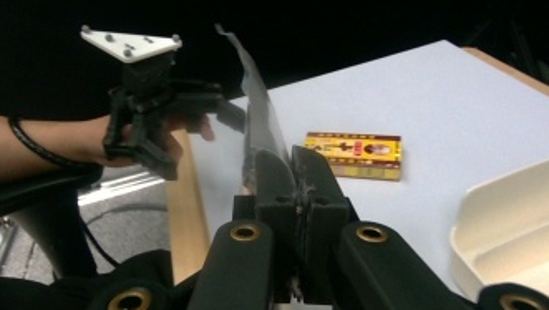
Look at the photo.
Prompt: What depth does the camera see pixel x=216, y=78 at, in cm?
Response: around 130.4 cm

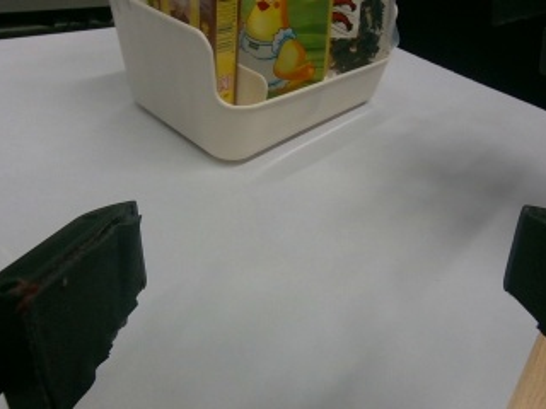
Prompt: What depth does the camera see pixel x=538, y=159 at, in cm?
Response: around 34.8 cm

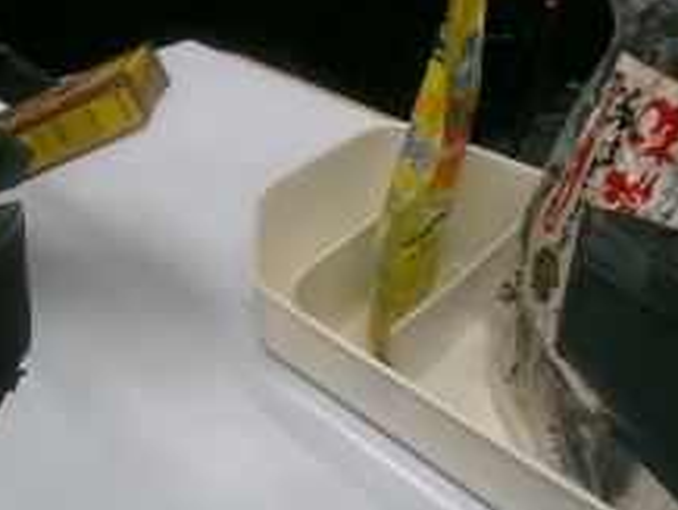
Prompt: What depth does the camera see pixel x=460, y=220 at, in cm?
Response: around 41.3 cm

